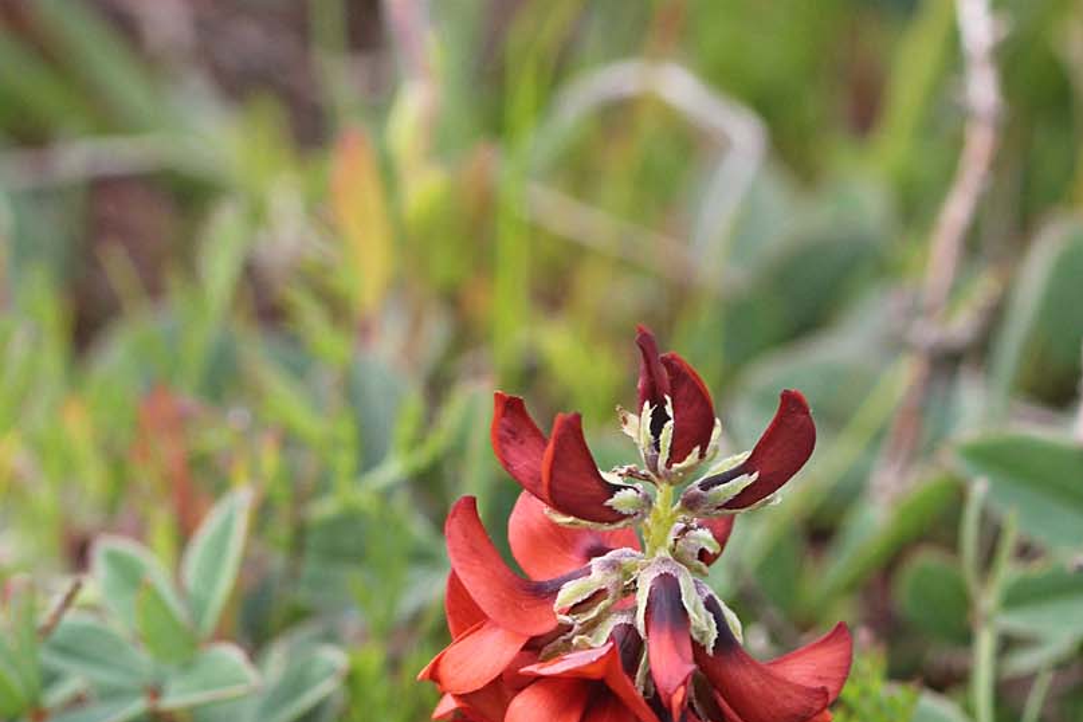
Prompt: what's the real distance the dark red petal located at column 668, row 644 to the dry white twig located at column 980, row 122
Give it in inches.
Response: approx. 6.1 inches

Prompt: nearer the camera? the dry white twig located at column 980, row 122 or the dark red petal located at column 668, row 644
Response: the dark red petal

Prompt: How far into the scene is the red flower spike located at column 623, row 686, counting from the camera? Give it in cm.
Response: approx. 24.4 centimetres

